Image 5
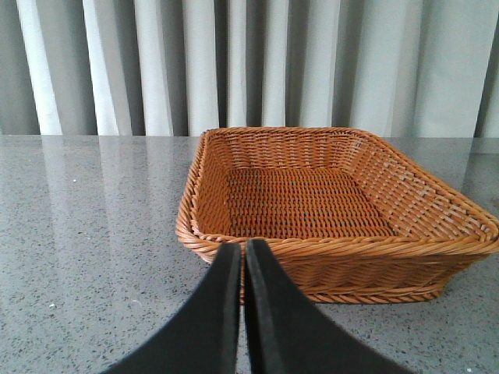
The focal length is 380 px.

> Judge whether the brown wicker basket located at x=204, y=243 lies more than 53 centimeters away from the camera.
no
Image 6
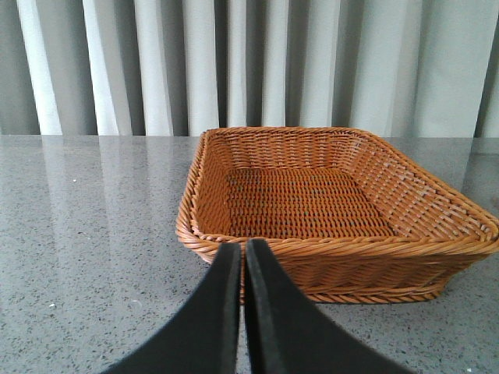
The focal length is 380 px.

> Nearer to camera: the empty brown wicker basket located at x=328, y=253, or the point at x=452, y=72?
empty brown wicker basket located at x=328, y=253
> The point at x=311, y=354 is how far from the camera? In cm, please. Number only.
6.2
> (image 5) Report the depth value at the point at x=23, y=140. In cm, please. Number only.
72.8
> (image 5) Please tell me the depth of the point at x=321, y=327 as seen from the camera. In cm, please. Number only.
6.9
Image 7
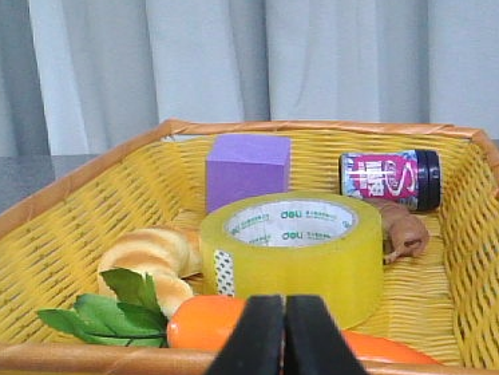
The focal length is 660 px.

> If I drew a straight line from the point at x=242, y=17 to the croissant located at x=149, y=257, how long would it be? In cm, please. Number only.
42.4
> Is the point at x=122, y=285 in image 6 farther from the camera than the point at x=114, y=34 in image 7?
no
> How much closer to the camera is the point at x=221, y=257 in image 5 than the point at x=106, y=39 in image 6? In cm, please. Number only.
60.5
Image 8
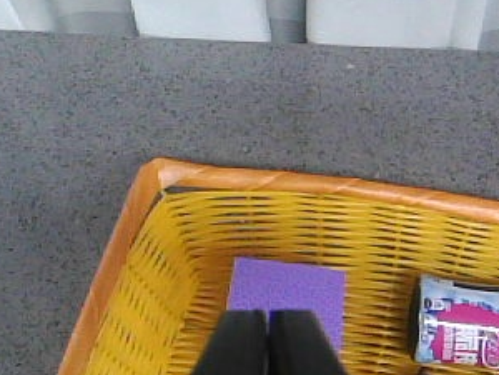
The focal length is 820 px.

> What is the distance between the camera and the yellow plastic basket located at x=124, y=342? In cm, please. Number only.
43.6
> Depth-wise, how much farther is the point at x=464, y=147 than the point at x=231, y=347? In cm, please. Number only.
45.1
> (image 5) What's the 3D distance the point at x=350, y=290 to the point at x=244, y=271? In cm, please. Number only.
22.0
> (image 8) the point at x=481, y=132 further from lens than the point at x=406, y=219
yes
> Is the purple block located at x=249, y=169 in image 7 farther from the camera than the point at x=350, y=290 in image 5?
yes
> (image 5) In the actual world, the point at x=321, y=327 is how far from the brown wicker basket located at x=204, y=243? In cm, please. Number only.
20.3
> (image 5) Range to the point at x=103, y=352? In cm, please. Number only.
25.9
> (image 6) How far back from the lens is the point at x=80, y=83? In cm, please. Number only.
76.8
